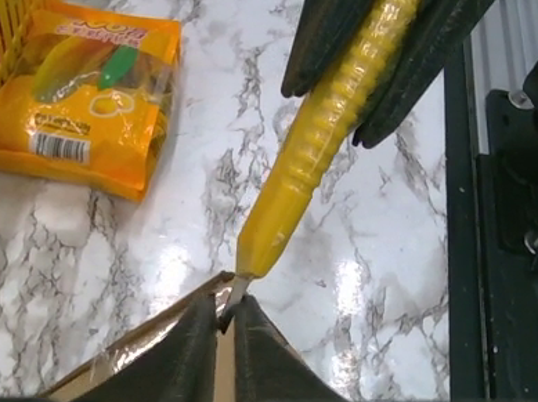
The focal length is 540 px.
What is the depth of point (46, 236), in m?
0.44
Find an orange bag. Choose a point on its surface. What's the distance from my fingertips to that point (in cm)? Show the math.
Where the fingertips would meet: at (225, 307), depth ~ 14.9 cm
Orange bag: at (80, 115), depth ~ 42.2 cm
Ahead = object depth - fingertip depth = 42.2 - 14.9 = 27.3 cm
Right of the fingertips ~ -12.5 cm
Down from the fingertips ~ -11.5 cm
Straight-line distance = sqrt(ahead**2 + right**2 + down**2) = sqrt(27.3**2 + (-12.5)**2 + (-11.5)**2) = 32.2 cm
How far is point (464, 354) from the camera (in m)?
0.44
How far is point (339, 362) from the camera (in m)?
0.41
